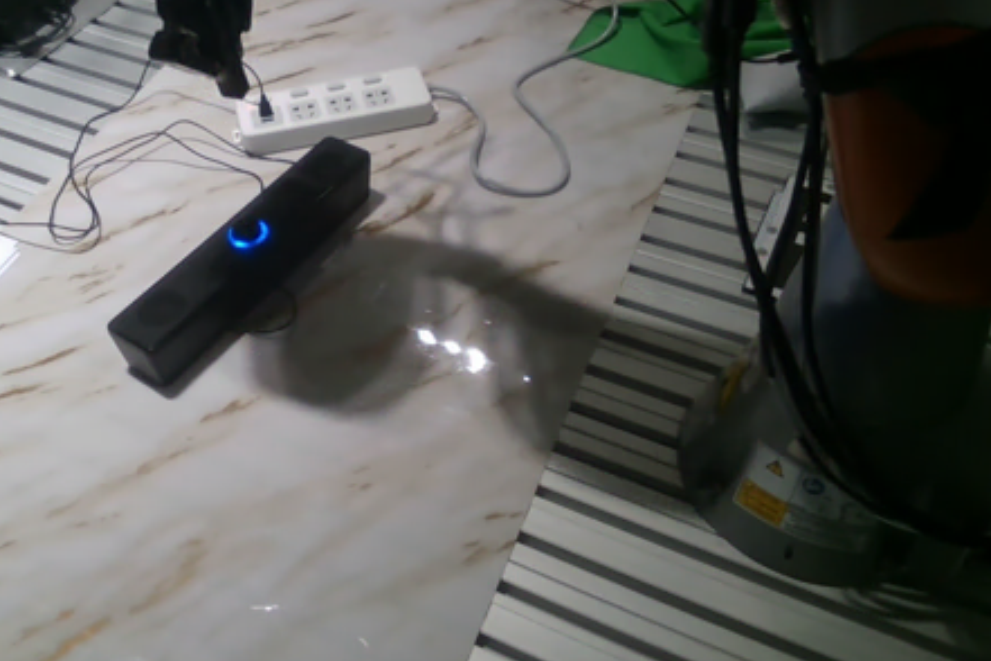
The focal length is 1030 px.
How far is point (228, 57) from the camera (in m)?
0.808
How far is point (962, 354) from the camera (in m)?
0.656
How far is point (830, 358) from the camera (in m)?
0.673
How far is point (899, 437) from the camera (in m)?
0.671
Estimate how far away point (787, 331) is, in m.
0.694
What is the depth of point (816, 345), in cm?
67.9
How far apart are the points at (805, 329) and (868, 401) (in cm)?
5.9
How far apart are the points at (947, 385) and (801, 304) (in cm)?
10.0
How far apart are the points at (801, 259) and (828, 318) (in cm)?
4.5
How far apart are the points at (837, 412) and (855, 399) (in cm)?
1.5
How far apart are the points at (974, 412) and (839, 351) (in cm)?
9.7
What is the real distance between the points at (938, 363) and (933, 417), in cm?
3.5
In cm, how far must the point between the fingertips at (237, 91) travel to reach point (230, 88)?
2.2
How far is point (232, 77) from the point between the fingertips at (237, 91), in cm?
2.7
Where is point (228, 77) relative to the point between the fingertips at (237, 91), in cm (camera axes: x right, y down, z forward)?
-0.4, -0.5, -2.8
